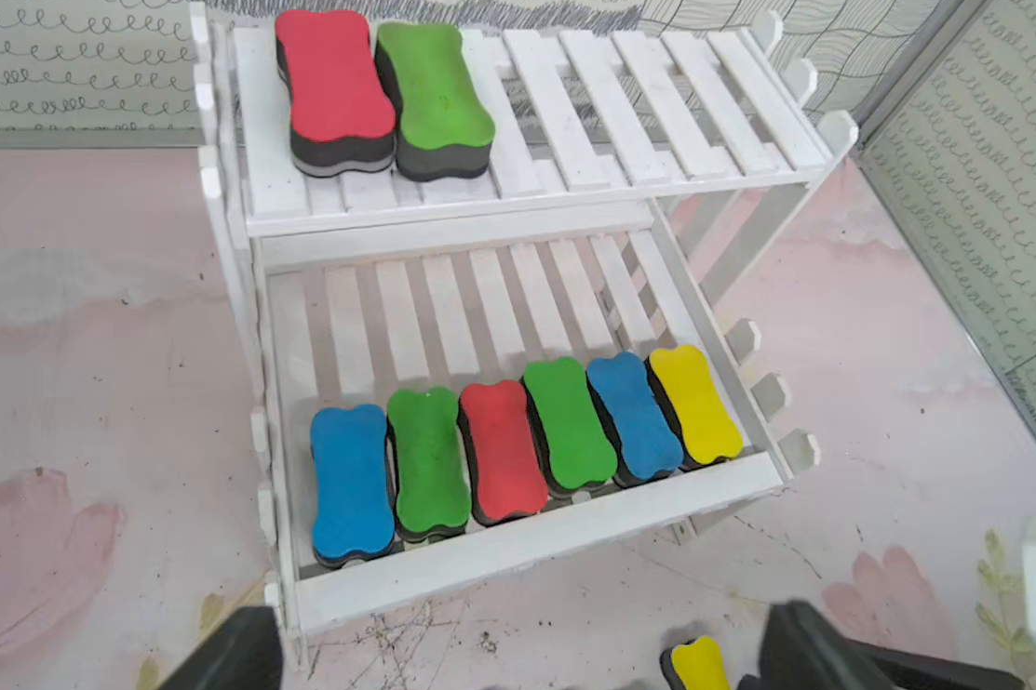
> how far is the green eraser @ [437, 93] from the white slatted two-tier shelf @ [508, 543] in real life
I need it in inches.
8.2 inches
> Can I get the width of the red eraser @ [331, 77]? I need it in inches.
1.3 inches
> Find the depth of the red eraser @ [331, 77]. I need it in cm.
24.2 centimeters
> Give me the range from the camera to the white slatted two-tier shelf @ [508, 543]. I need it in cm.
31.8 centimeters
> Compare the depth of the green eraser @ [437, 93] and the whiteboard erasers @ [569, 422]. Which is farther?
the whiteboard erasers
